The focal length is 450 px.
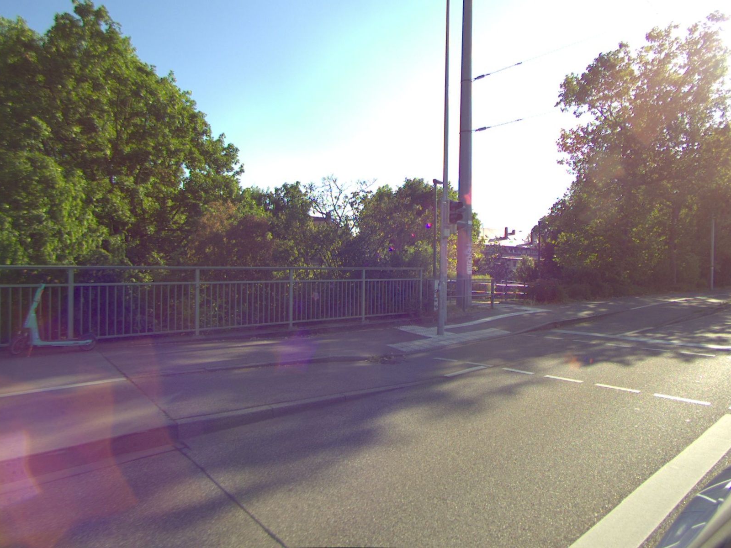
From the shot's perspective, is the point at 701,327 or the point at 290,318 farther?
the point at 701,327

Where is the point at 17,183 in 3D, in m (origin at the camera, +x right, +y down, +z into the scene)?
(-7.85, -1.97, 9.88)

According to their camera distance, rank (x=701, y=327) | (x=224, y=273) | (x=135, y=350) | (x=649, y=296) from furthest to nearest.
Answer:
(x=649, y=296)
(x=701, y=327)
(x=224, y=273)
(x=135, y=350)

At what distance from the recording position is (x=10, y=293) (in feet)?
23.7

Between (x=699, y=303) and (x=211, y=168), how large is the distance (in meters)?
19.7

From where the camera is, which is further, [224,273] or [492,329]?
[492,329]

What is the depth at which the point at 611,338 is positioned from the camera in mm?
10334

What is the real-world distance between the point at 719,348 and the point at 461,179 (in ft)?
27.3

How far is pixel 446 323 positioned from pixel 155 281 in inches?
286

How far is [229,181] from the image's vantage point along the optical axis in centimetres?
1632

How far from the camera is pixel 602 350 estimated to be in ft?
28.9

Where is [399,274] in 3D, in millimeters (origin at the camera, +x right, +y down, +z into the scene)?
(967, 5, 12938)

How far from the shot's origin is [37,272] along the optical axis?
265 inches

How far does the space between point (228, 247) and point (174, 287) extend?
1.49 m

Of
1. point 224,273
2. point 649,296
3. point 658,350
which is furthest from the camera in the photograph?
point 649,296

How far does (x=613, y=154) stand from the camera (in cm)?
2291

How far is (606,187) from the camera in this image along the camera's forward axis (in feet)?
76.6

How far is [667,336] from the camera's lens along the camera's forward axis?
10.7 metres

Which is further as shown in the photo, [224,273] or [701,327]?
[701,327]

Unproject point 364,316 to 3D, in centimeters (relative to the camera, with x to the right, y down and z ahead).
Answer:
(-3, 101, 1134)

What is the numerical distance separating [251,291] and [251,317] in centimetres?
73

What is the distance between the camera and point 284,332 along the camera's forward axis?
957cm

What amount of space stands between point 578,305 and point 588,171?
10429 mm
